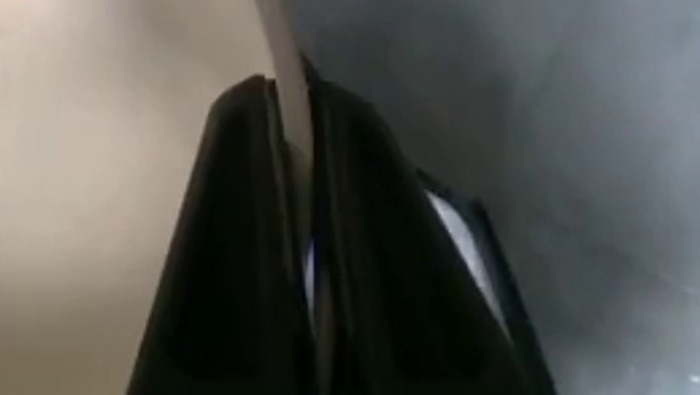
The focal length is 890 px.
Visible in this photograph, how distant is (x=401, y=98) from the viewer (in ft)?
2.309

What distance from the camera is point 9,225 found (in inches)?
6.41

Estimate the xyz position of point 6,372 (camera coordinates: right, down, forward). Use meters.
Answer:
(-0.062, 0.032, 0.157)

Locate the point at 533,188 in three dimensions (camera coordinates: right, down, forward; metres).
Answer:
(0.136, -0.009, 0.697)

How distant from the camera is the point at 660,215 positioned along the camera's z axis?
683 mm

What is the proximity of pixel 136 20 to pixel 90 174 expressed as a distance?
0.030m

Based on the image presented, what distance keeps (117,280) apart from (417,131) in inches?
22.13

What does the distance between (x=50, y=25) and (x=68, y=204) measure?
1.30 inches

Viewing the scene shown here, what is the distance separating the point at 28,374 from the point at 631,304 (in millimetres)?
602

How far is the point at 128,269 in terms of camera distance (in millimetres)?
156

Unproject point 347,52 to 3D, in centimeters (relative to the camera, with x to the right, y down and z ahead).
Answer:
(-0.3, -11.5, 70.2)

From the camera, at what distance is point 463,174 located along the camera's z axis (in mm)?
707

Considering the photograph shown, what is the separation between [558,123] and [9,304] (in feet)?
1.875

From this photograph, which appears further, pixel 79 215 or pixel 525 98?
pixel 525 98

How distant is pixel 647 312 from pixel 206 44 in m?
0.614

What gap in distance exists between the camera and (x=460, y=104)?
0.695 metres

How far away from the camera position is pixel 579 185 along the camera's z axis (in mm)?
690

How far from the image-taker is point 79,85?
15.6 centimetres

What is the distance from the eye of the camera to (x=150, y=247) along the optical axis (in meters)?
0.155
